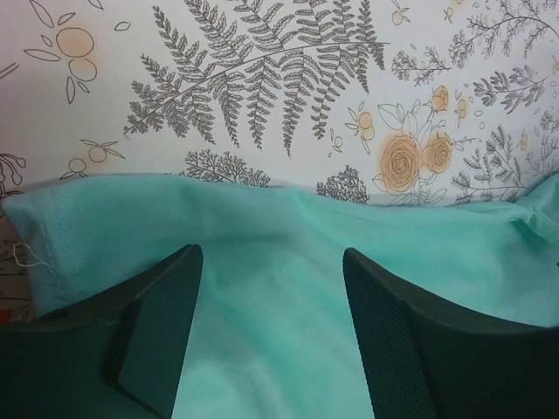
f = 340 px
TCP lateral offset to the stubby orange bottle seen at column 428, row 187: can't see any stubby orange bottle
cloth position in the image: column 262, row 218
